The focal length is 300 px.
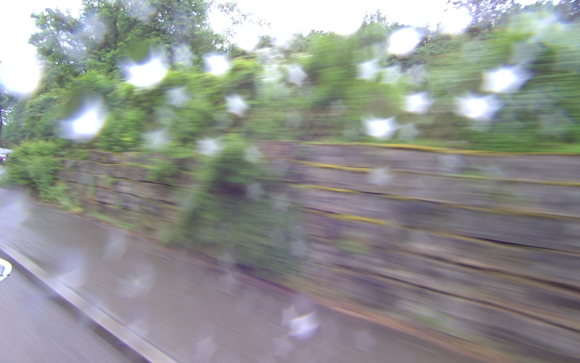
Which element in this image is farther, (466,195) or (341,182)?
(341,182)

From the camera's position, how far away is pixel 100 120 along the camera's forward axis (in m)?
10.1

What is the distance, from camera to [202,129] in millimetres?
6912

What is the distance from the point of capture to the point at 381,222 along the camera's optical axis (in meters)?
4.08

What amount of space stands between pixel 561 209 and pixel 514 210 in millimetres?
397

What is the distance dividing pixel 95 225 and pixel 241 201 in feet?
14.4

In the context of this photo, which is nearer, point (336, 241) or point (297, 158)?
point (336, 241)

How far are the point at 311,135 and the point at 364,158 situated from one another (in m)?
1.42

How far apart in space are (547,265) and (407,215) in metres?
1.45

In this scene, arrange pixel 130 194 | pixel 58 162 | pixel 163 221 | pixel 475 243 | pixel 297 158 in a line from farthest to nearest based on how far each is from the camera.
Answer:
1. pixel 58 162
2. pixel 130 194
3. pixel 163 221
4. pixel 297 158
5. pixel 475 243

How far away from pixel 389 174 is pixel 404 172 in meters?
0.20

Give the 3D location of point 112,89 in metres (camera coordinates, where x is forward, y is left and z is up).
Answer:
(10.22, 6.13, 3.32)

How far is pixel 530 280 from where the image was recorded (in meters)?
3.18

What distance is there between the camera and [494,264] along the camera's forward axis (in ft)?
10.8

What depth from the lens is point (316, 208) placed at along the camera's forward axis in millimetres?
4607

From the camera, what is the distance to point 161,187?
6.70 m

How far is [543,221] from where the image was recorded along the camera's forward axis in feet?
10.5

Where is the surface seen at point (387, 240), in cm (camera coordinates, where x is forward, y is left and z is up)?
(394, -127, -65)

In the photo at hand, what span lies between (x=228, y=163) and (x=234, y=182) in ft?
1.02

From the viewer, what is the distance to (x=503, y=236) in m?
3.37

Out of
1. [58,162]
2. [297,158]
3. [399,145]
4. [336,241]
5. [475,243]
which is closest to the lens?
[475,243]

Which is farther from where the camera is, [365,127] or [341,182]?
[365,127]

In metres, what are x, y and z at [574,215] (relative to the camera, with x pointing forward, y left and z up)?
(3.13, -2.97, -0.26)
